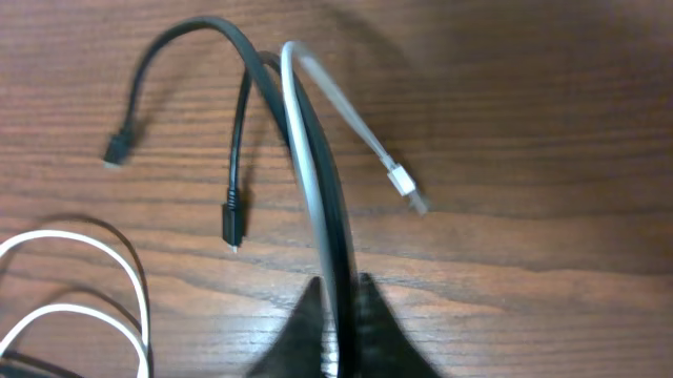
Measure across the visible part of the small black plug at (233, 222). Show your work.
Actual size ≈ 3.4 cm
Edges: (233, 188), (233, 251)
Size in pixels = 251 − 188 = 63 px
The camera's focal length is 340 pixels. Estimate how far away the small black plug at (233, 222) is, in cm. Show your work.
Distance = focal length × actual size / size in pixels = 340 × 3.4 / 63 = 18.3 cm
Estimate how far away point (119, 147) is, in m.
0.193
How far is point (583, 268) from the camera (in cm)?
16.7
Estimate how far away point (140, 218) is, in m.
0.191
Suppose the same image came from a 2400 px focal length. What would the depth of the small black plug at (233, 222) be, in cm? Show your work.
Distance = focal length × actual size / size in pixels = 2400 × 3.4 / 63 = 129.5 cm
